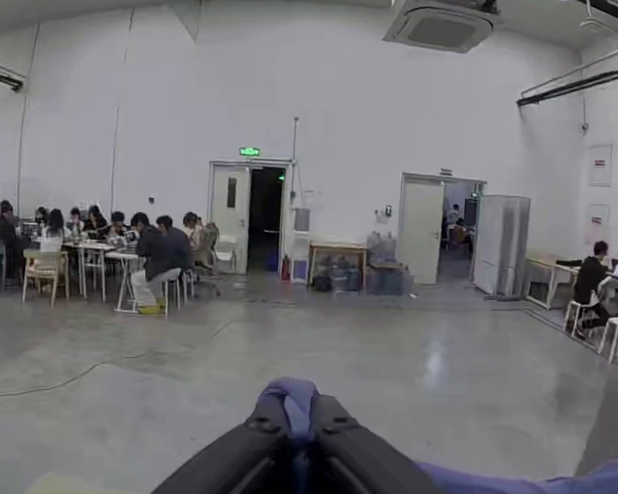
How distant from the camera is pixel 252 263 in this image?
766.4cm

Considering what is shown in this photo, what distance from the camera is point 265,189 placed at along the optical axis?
736.8 centimetres

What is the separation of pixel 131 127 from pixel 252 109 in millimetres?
2369

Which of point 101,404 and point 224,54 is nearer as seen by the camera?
point 101,404

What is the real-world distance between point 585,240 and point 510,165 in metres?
2.47

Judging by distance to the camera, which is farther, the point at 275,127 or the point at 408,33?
the point at 275,127

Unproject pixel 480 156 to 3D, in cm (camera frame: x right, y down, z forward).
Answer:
(341.4, -178.8, 694.9)

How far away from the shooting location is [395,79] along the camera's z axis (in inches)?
264.07

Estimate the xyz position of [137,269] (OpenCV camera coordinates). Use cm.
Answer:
(-214.2, 28.8, 443.1)

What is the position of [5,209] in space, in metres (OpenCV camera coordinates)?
(-4.407, -0.522, 4.358)

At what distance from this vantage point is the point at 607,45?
558.6cm

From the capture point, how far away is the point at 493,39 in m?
6.62

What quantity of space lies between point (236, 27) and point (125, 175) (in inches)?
140.33

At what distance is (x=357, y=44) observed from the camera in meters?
6.58

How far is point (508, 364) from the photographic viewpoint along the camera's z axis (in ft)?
11.42

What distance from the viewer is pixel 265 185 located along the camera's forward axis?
24.035ft

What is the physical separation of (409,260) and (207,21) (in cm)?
612.2

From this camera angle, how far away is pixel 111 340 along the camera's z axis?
342.8 cm

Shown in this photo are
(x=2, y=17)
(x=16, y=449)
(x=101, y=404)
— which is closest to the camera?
(x=16, y=449)

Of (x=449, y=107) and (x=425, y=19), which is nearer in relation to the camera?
(x=425, y=19)

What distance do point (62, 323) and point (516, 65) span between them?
912.4cm

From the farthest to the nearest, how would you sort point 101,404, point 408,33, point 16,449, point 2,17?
point 2,17 → point 408,33 → point 101,404 → point 16,449

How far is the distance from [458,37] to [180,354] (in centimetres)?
424.2
